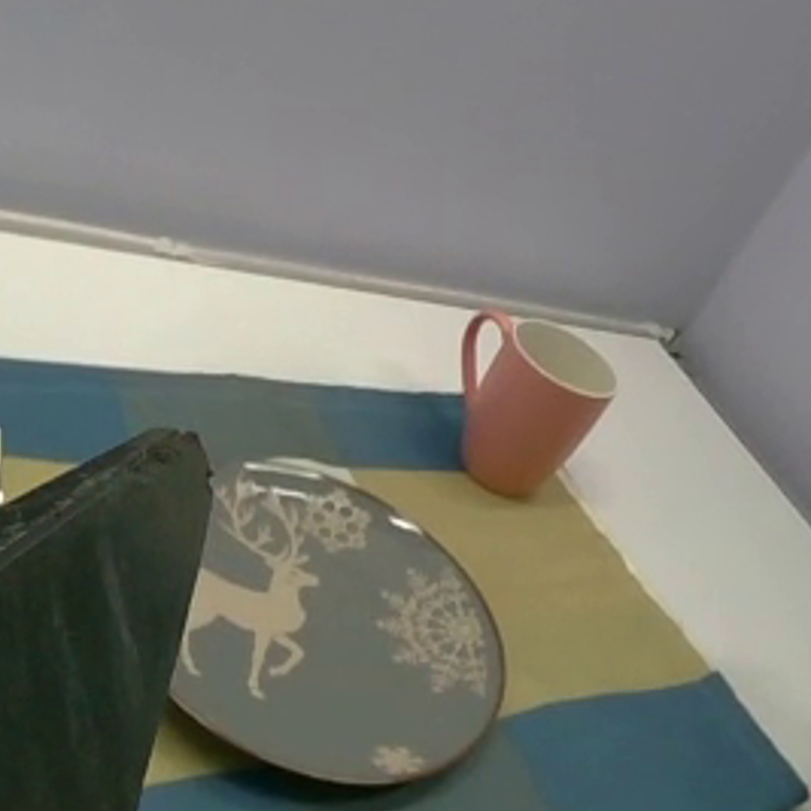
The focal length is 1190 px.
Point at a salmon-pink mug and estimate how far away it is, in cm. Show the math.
Position in the image: (548, 384)
Endpoints: (539, 323), (539, 484)
Size in pixels = 484 − 323 = 161 px
Actual size ≈ 10.9 cm
Distance = focal length × actual size / size in pixels = 1190 × 10.9 / 161 = 80.6 cm
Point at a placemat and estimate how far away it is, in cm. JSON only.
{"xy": [621, 757], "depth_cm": 64.9}
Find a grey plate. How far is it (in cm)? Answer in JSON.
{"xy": [338, 648], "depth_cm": 60.3}
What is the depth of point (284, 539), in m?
0.648
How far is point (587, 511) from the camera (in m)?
0.846
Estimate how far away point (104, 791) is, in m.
0.119
